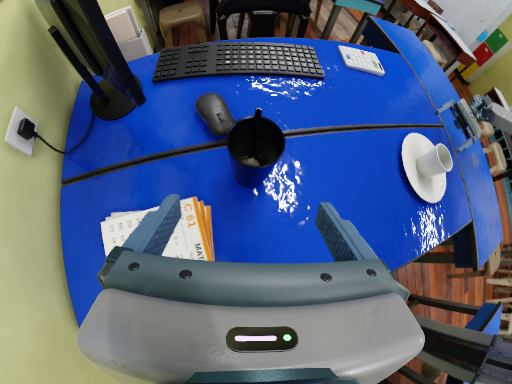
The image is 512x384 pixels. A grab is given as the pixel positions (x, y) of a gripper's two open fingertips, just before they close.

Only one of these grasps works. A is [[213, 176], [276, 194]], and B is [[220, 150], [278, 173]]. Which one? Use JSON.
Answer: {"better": "B", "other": "slips"}

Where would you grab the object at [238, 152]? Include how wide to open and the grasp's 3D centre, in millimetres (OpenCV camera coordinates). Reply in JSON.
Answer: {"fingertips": [[224, 148], [282, 159]], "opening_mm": 90, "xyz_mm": [-4, -58, 314]}

